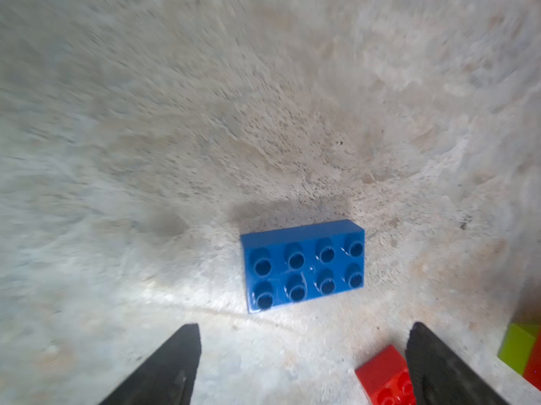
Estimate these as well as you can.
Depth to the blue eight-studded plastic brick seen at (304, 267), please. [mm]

120

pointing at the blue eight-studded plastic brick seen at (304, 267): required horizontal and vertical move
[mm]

1 right, 2 up

